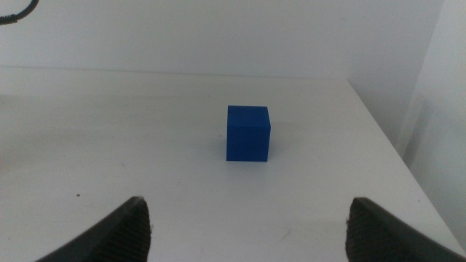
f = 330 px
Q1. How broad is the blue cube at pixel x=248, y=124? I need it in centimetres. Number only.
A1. 4.9

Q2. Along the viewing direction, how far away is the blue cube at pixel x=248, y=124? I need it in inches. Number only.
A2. 14.8

